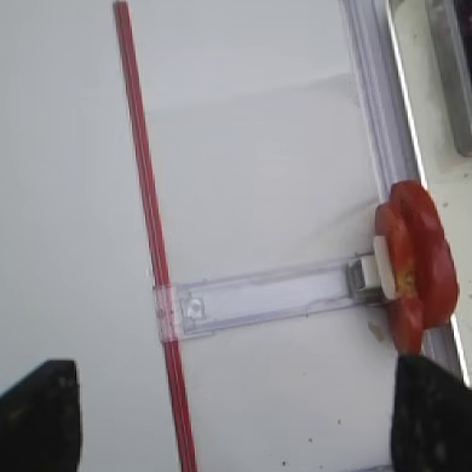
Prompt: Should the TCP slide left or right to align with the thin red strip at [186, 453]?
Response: left

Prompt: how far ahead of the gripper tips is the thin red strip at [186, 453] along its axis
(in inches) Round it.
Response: 9 inches

